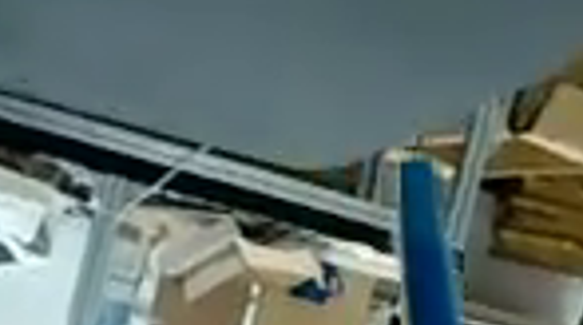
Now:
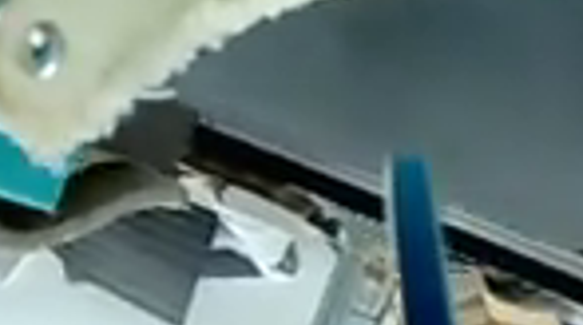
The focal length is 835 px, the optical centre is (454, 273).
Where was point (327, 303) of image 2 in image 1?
[85, 273]
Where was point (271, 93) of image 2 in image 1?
[31, 35]
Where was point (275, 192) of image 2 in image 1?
[24, 163]
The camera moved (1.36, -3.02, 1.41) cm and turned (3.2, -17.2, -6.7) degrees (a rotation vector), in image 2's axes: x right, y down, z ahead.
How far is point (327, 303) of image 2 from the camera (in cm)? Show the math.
In image 1: (85, 273)
Lens distortion: too large to triangulate
Depth by eye ≈ 143.4 cm
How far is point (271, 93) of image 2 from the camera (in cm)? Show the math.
In image 1: (31, 35)
Lens distortion: too large to triangulate
Depth by eye ≈ 57.5 cm
